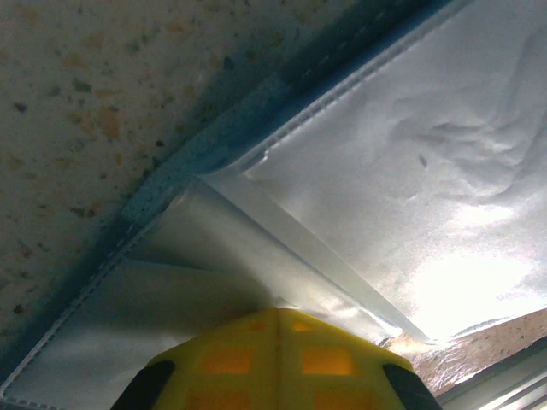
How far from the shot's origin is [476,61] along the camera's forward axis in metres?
0.075

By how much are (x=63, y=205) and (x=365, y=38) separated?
0.070 metres

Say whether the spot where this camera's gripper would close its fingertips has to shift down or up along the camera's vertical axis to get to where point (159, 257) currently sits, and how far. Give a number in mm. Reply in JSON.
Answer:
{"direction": "up", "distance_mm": 22}

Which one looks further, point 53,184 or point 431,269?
point 431,269

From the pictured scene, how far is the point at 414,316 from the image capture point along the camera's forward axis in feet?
0.395

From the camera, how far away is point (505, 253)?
115 mm

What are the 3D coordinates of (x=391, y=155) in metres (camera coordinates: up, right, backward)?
(0.012, 0.029, -0.081)

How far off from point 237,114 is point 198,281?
0.132ft

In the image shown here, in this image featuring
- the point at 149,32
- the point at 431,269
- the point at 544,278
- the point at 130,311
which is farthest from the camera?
the point at 544,278

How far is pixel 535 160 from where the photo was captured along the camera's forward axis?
0.095m

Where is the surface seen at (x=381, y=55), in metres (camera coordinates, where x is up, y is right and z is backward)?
(0.031, 0.022, -0.067)

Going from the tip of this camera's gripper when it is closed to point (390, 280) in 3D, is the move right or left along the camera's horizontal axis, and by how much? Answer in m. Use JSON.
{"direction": "right", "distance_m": 0.036}

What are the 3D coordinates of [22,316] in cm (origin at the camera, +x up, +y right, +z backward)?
(-2.4, -5.3, -7.0)

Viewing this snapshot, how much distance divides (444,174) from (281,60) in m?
0.054

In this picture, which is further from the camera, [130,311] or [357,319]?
[357,319]

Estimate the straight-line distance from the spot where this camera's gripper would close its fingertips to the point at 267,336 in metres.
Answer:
0.021

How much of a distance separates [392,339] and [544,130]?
3.31 inches

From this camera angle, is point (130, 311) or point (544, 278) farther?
point (544, 278)

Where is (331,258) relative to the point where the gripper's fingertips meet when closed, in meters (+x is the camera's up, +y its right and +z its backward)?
(0.020, 0.014, 0.002)

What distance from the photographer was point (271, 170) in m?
0.072

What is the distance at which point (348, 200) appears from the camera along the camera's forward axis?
8.2 centimetres

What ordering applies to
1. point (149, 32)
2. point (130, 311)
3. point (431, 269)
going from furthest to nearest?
point (431, 269) → point (130, 311) → point (149, 32)

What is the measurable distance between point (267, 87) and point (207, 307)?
55mm

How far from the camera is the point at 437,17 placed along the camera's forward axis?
0.068 meters

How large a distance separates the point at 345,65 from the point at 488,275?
3.85 inches

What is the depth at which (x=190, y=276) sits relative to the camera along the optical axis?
7.8 centimetres

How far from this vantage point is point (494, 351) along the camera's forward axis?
0.556 ft
